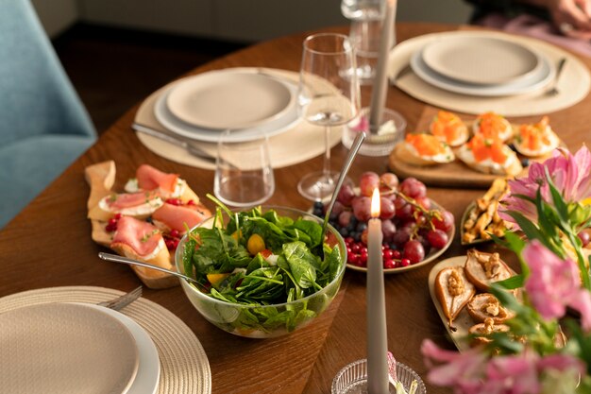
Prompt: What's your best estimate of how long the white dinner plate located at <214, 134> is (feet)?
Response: Approx. 0.8 ft

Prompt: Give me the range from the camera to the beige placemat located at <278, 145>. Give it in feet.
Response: Approx. 6.4 ft

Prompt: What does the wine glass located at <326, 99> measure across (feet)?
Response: Approx. 0.3 ft

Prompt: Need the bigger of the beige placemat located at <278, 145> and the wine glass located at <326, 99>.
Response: The beige placemat

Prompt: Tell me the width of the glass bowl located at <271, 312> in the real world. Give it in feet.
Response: Approx. 0.6 ft

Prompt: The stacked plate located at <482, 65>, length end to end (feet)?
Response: Approx. 0.9 ft

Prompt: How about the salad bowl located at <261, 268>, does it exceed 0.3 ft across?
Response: Yes

